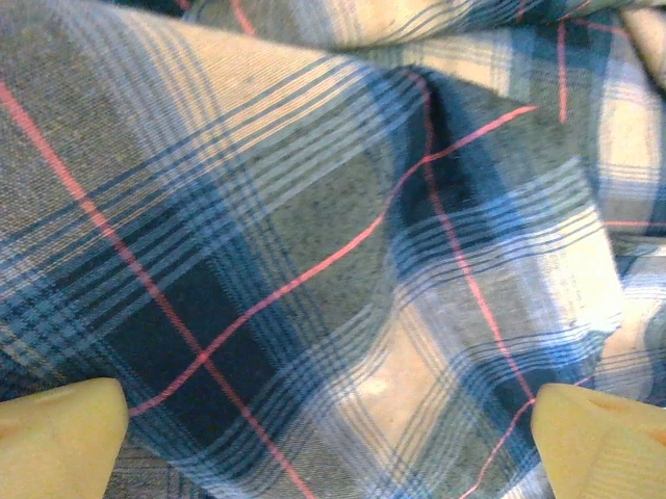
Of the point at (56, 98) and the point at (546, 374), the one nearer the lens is the point at (56, 98).
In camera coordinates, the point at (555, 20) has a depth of 18 cm.
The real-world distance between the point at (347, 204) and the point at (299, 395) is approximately 6 cm.
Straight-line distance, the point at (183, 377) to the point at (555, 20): 21 cm.
